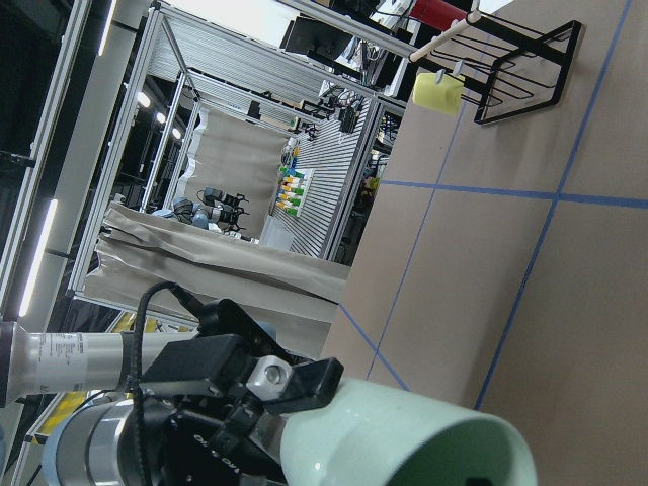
[request] How far away from the viewer does pixel (x=520, y=340) sit?
[reply] 638 mm
[request] Of pixel (x=590, y=403) and pixel (x=118, y=223), which has the smaller depth?
[reply] Pixel (x=590, y=403)
[request] From the camera, how far is pixel (x=566, y=295)?
[reply] 583 mm
[request] i need the depth for pixel (x=248, y=440)
[reply] 287 mm
[request] hey which is further back, pixel (x=433, y=140) or pixel (x=481, y=458)
[reply] Pixel (x=433, y=140)
[request] Compute the norm of the vector from pixel (x=590, y=403) to pixel (x=118, y=223).
[reply] 1653 mm
